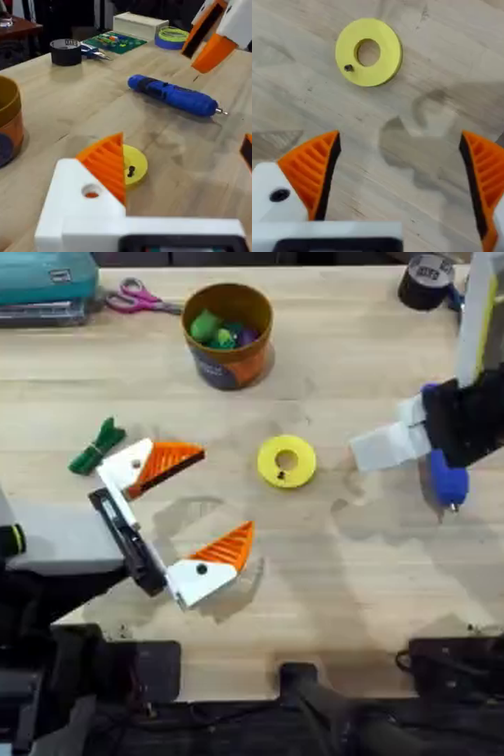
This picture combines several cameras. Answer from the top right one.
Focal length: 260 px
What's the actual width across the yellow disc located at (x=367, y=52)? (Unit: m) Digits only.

0.090

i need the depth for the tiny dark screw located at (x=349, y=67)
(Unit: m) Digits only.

0.341

